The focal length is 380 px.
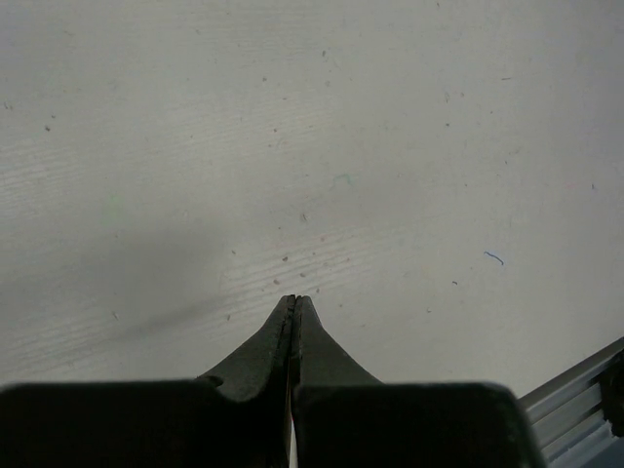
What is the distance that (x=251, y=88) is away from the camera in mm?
226

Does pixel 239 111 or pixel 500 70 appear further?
pixel 500 70

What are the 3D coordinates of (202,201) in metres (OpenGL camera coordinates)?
(-0.067, 0.021, -0.220)

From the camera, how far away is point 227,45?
0.720 feet

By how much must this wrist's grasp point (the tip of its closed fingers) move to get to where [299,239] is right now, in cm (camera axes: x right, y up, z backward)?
(-0.4, 2.3, -9.7)

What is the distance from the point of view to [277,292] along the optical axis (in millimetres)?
242

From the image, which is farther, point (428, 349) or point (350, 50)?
point (428, 349)

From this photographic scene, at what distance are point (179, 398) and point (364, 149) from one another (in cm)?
24.0

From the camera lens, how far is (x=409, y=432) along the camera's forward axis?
31mm

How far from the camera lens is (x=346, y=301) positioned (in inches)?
10.29

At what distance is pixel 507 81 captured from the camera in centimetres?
30.2

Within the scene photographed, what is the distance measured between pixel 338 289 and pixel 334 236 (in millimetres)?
36

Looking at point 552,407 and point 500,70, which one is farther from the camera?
point 552,407

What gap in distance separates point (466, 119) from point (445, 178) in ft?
0.163

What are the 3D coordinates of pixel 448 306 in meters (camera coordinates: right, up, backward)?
(0.101, -0.054, -0.296)

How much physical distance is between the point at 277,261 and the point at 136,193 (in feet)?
0.295

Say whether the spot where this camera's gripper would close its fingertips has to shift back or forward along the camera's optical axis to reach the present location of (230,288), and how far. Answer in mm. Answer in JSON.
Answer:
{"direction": "forward", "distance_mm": 82}

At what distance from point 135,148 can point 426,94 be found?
198 millimetres

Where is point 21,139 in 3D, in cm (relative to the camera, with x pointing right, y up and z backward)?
(-14.7, 4.8, -18.6)

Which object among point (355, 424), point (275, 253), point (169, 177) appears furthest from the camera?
point (275, 253)

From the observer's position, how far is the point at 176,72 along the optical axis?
21.0 centimetres

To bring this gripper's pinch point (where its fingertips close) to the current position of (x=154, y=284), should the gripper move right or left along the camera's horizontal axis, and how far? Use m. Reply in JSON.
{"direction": "left", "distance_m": 0.084}

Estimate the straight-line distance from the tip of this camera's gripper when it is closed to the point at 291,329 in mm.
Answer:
41

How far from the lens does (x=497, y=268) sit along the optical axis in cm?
31.3

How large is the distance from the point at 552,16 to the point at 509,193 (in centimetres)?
15.5

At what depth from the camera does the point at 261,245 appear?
23.6 cm

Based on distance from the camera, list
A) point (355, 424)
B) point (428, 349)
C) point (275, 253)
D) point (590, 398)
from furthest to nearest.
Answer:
point (590, 398), point (428, 349), point (275, 253), point (355, 424)
